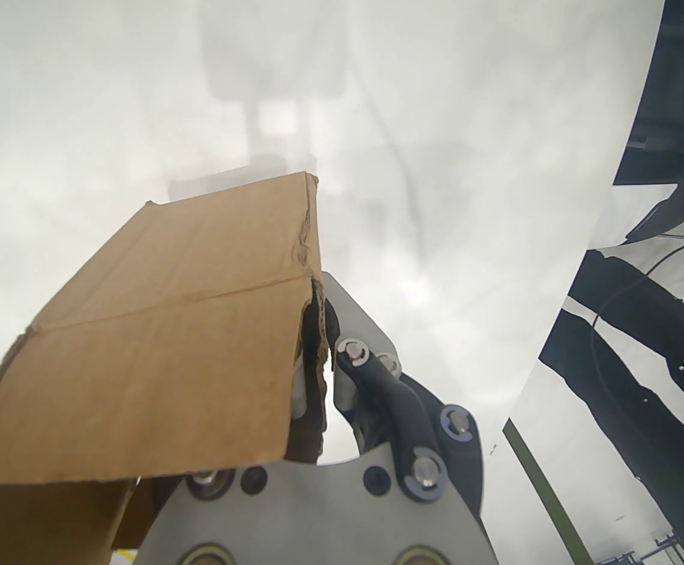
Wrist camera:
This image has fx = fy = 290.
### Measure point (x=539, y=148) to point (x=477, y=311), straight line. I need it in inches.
5.0 inches

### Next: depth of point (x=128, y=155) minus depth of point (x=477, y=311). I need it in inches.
-4.3 inches

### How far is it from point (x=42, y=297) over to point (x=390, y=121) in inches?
9.7 inches

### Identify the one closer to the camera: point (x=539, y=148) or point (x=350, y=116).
Point (x=350, y=116)

